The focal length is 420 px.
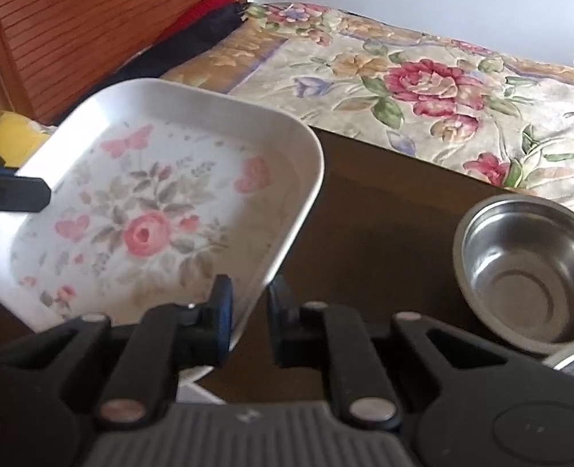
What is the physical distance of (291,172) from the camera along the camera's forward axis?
0.612 ft

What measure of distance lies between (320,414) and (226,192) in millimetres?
136

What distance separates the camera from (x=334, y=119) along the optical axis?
0.893m

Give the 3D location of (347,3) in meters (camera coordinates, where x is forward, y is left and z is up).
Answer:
(1.935, -0.331, 1.166)

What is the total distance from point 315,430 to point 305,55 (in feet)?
3.740

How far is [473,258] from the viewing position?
0.279m

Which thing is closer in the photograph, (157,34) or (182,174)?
(182,174)

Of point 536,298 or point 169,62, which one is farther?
point 169,62

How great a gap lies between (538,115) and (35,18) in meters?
1.200

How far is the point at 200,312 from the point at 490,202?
0.819 feet

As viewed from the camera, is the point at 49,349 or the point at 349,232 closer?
the point at 49,349

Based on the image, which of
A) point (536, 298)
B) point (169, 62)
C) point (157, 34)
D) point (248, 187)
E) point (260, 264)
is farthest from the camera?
point (157, 34)

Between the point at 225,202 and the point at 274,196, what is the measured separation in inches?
0.85

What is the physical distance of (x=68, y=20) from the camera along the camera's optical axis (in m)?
0.785

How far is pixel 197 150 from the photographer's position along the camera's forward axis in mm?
197

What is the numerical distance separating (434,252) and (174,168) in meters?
0.208

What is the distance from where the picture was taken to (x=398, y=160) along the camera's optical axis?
0.385 metres

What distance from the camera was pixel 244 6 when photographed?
124.1cm

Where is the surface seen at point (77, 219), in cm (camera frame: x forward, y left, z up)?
(18.2, 9.8, 0.5)

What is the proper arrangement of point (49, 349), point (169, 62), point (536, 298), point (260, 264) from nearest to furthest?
1. point (49, 349)
2. point (260, 264)
3. point (536, 298)
4. point (169, 62)

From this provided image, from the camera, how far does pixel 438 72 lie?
1.022m

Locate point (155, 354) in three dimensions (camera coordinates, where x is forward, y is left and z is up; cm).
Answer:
(7.5, 2.4, -2.3)

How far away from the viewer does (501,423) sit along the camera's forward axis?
0.178 feet
